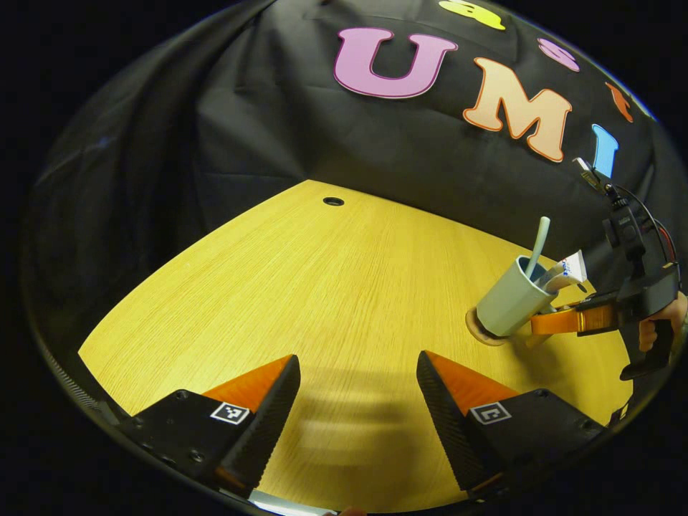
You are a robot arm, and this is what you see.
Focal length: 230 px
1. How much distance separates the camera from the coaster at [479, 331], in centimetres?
about 27.7 cm
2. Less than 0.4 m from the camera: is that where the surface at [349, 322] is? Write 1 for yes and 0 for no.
1
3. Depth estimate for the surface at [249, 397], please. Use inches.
about 3.3 in
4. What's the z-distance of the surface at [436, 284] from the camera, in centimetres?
about 36.4 cm
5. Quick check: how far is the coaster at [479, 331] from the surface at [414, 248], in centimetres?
about 23.1 cm
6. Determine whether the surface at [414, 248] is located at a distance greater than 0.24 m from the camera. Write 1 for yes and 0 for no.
1
